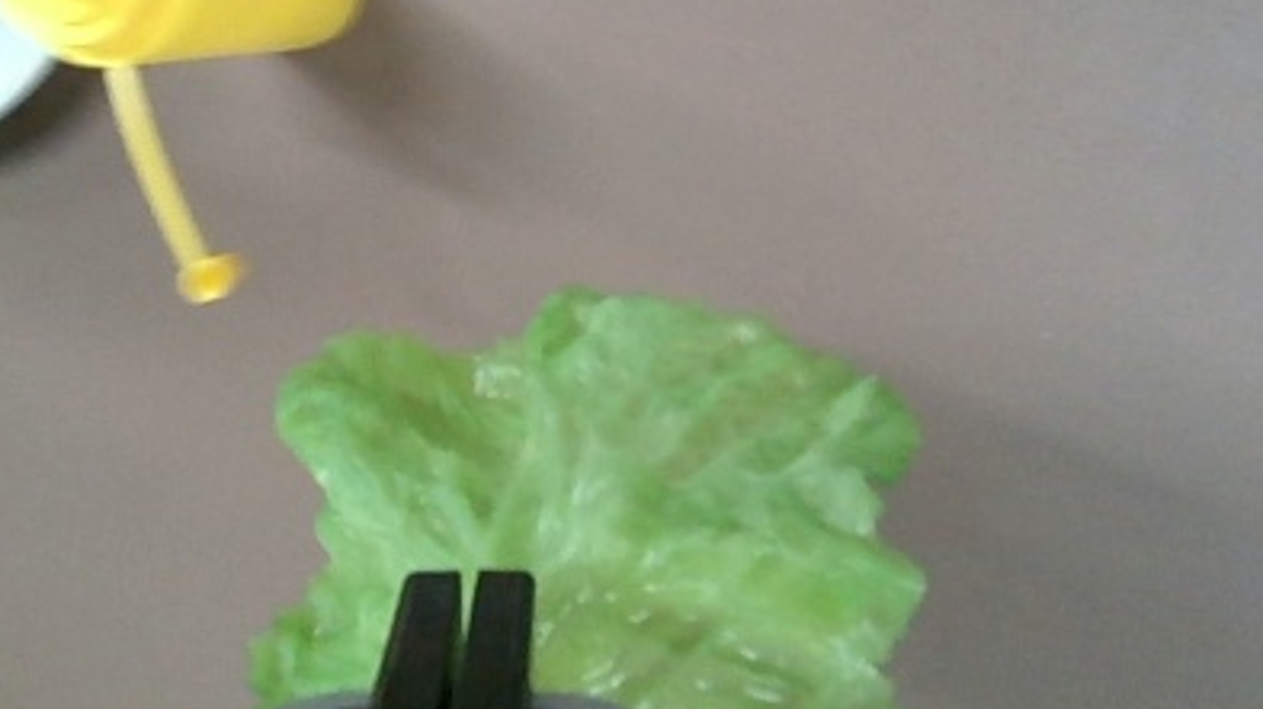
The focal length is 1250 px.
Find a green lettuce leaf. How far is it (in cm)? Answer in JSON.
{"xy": [671, 463], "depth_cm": 16.6}
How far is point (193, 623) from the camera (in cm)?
46.8
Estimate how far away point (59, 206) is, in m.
0.447
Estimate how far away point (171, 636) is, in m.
0.471
